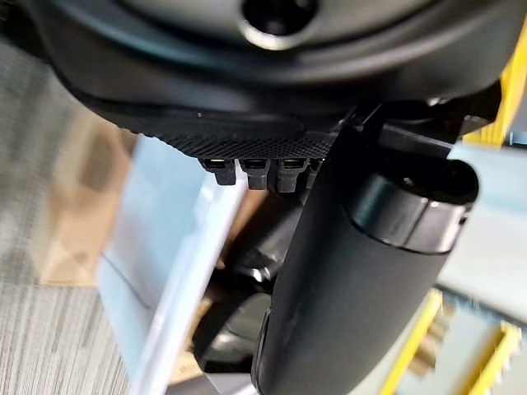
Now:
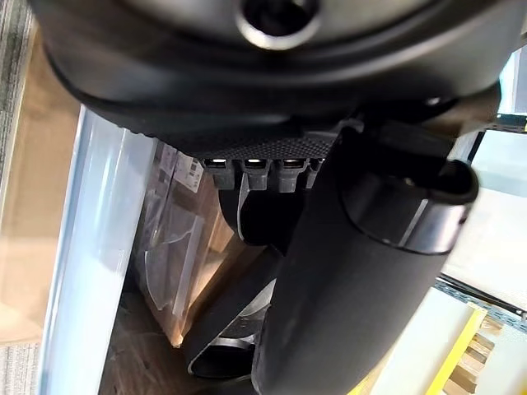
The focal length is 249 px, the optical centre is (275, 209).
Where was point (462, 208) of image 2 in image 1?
on the gripper
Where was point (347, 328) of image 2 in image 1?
on the gripper
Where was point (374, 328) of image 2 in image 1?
on the gripper
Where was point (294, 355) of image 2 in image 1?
on the gripper
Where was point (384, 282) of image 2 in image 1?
on the gripper
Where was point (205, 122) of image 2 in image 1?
on the gripper
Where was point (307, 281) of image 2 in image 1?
on the gripper
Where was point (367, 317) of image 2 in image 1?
on the gripper
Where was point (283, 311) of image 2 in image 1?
on the gripper
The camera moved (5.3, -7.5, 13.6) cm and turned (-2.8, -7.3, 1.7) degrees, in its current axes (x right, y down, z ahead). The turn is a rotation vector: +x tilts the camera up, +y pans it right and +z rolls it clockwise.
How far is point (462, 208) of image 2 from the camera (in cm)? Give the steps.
In image 1: it moves with the camera, so can't triangulate
Depth: about 5.4 cm
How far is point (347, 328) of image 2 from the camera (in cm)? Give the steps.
In image 1: it moves with the camera, so can't triangulate
Depth: about 6.9 cm
